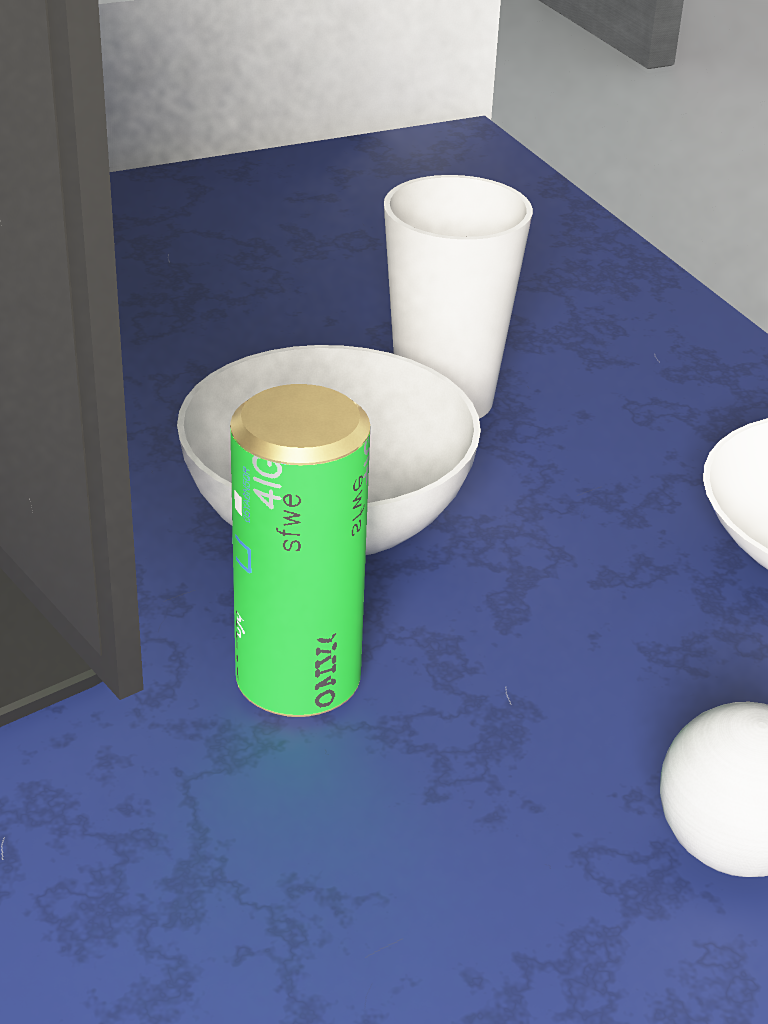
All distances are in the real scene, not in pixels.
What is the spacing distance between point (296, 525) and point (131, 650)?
0.152 m

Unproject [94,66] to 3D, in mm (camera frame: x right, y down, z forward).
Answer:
(-66, -101, 368)

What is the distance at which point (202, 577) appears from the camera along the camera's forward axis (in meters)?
0.747

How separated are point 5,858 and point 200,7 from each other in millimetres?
661

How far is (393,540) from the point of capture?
0.731 m

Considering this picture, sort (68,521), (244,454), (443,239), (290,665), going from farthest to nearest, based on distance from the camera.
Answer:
(443,239) > (290,665) > (244,454) > (68,521)

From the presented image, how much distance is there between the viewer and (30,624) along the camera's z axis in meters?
0.700

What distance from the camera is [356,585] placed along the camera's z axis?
645mm

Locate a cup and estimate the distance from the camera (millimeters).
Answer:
[455, 275], 798 millimeters

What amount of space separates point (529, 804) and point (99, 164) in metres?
0.346

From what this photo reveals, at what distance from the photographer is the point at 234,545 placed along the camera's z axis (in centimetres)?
63.9

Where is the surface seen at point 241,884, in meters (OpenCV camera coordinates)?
(-0.053, 0.138, 0.600)

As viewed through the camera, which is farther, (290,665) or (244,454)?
(290,665)

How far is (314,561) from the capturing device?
62.2 cm

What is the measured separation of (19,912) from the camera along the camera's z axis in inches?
23.04

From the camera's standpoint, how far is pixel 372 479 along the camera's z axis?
0.807m

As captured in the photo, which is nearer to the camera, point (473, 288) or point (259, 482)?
point (259, 482)

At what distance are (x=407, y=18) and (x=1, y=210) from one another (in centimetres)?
78.2
